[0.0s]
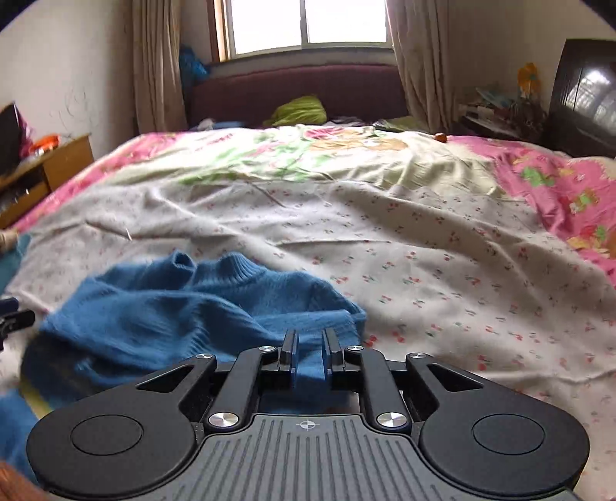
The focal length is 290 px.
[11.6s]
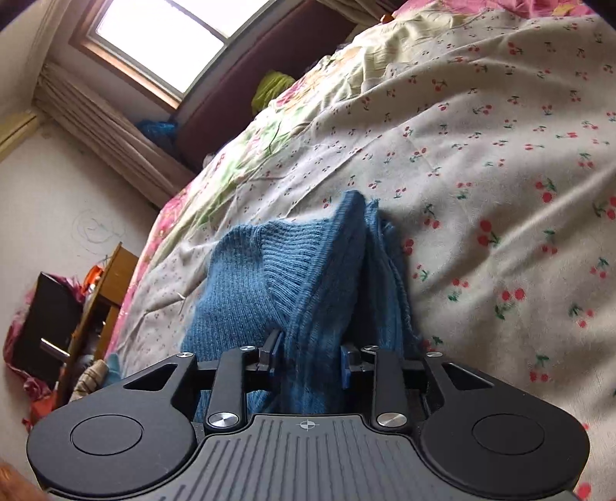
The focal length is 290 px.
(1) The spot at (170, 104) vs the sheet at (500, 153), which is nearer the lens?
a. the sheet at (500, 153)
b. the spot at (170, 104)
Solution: a
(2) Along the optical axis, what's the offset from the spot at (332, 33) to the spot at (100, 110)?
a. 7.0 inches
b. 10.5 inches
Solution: b
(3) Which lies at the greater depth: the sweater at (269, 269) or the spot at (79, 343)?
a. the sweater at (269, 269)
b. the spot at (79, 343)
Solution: b
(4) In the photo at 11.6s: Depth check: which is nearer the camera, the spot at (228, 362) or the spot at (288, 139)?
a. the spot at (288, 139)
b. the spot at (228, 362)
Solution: b
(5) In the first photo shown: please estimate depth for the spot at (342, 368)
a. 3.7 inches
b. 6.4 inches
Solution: a
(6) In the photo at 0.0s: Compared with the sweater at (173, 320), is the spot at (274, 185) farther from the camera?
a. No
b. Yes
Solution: b
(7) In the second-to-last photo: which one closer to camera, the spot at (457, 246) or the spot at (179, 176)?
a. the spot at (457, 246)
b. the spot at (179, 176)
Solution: a
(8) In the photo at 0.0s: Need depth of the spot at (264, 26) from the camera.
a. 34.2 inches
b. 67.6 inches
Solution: b
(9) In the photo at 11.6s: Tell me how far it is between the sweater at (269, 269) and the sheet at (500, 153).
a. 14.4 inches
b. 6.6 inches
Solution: b
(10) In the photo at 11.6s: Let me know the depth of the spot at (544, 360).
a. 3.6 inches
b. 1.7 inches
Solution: a
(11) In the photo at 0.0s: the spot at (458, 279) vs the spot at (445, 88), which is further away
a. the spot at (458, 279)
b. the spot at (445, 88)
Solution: b
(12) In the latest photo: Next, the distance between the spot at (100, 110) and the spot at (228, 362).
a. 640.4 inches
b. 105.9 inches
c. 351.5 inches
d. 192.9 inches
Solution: b
